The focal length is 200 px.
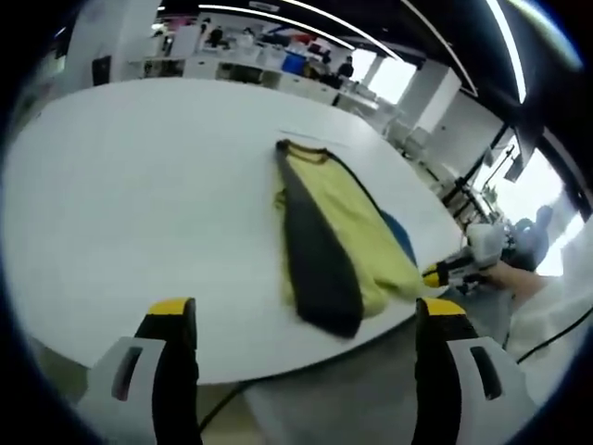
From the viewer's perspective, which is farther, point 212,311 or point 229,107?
point 229,107

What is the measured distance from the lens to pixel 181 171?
30.4 centimetres

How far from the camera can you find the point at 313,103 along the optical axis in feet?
3.335

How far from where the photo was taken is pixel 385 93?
195.90 inches

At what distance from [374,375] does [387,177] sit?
607 mm

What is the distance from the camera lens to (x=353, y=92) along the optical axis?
125.00 inches

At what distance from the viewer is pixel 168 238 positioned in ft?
0.718

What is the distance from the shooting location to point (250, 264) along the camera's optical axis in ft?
0.815

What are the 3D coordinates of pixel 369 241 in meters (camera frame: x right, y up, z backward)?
(0.123, -0.045, -0.360)

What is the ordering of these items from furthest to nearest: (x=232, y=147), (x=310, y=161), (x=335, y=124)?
(x=335, y=124) → (x=310, y=161) → (x=232, y=147)

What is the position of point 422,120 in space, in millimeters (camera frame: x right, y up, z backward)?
(2632, 2147, -3408)

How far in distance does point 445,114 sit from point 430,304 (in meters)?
5.762

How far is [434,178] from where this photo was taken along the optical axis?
165.66 inches

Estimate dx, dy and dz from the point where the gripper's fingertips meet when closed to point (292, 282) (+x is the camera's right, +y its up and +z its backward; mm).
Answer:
(-13, -30, -113)

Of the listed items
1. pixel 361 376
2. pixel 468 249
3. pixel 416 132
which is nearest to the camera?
pixel 361 376

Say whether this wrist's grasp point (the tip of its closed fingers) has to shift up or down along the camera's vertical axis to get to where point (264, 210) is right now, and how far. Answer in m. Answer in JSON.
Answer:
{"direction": "up", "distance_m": 0.062}

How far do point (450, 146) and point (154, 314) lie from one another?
18.128 feet

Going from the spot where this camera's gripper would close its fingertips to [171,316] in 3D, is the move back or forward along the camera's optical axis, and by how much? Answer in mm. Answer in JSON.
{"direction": "back", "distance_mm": 53}

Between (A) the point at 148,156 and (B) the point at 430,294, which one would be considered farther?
(B) the point at 430,294

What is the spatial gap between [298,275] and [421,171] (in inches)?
192.30

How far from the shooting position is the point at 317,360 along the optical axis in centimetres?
19.1

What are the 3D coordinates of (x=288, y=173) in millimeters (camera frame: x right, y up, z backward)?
(-31, 85, -374)

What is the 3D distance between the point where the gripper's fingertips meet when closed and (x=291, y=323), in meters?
0.120

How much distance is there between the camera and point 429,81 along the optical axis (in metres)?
2.902

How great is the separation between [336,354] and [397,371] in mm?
127

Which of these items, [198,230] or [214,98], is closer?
[198,230]

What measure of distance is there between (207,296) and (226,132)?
41.6 cm
